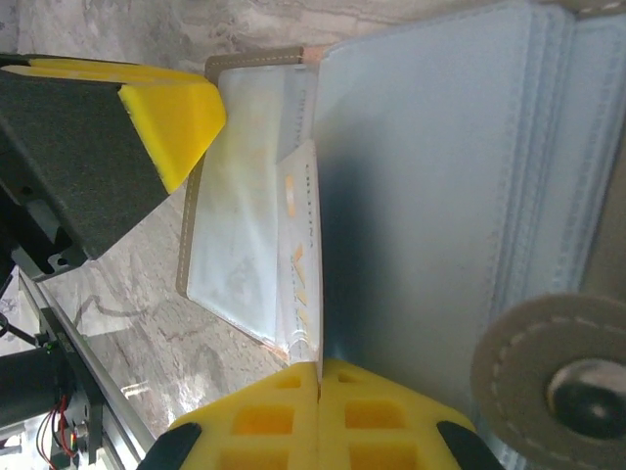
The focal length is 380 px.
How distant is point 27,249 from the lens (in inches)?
4.87

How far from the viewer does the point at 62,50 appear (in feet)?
1.088

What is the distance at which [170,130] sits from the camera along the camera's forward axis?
0.396 ft

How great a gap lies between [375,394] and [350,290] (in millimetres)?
35

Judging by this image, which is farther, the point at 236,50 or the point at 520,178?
the point at 236,50

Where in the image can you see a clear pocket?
(245, 214)

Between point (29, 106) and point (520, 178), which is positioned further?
point (29, 106)

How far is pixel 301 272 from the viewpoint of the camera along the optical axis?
0.094m

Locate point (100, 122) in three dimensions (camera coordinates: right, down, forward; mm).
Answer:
(-61, -32, 109)

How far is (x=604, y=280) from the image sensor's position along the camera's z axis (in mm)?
69

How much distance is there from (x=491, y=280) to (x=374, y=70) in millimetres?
58

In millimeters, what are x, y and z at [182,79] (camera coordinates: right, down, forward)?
(-49, -58, 141)

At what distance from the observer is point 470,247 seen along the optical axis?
80mm

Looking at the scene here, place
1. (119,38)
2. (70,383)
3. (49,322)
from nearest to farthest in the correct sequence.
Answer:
(119,38)
(70,383)
(49,322)

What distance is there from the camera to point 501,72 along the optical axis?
0.074m

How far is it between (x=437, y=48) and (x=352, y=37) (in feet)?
0.108

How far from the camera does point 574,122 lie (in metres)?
0.071

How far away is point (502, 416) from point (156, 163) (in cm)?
11.3
